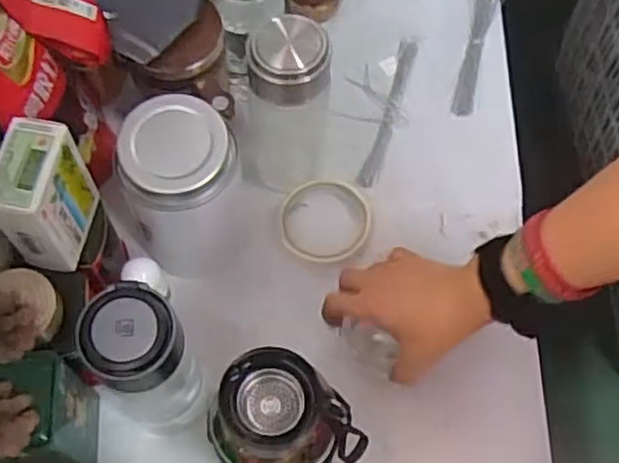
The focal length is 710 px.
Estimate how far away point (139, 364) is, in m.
0.51
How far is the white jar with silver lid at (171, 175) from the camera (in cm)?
60.6
